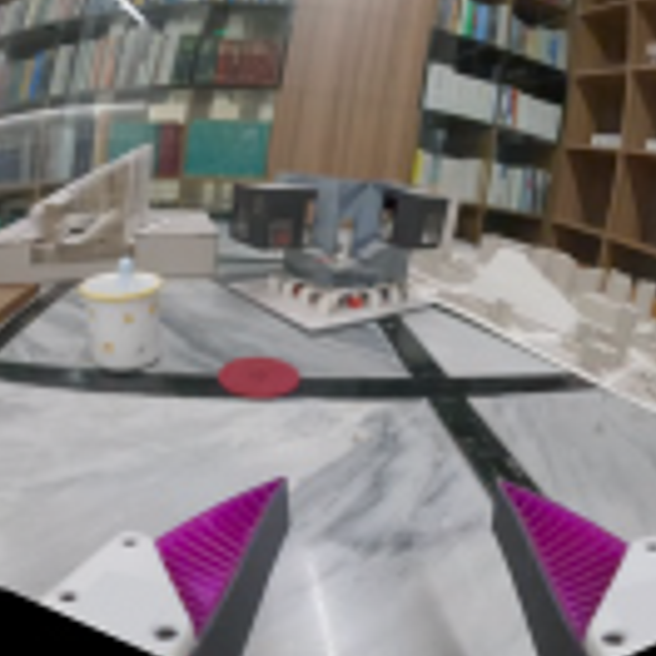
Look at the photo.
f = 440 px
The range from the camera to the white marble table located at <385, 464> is 13.8 in.
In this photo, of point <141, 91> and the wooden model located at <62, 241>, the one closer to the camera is the wooden model located at <62, 241>.
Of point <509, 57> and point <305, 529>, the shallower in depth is point <305, 529>.
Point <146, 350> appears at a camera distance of 18.3 in.
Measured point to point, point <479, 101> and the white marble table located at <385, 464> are 93.1 in apart.
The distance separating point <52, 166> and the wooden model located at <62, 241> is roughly 69.0 in.
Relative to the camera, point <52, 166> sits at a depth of 75.4 in.
